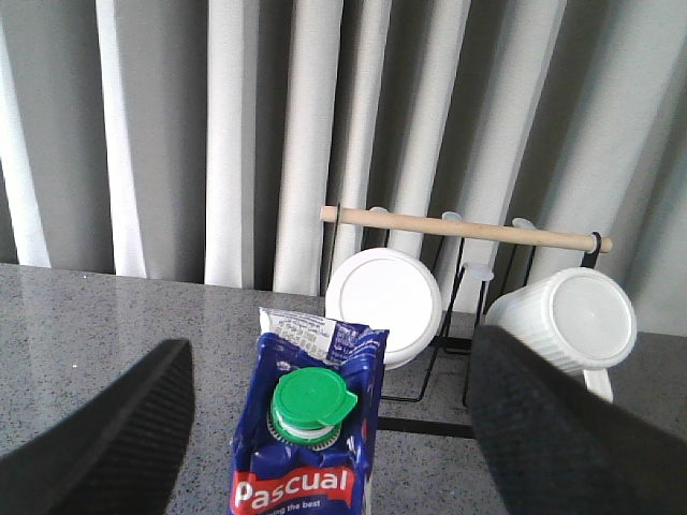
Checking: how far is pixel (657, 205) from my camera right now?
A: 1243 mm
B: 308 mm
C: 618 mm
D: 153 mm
C

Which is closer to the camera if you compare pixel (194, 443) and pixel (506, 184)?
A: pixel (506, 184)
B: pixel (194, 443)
B

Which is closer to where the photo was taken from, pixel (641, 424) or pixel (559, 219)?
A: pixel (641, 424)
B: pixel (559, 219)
A

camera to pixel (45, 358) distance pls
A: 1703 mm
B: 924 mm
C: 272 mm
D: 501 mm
D

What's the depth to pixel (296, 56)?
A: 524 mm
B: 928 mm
A

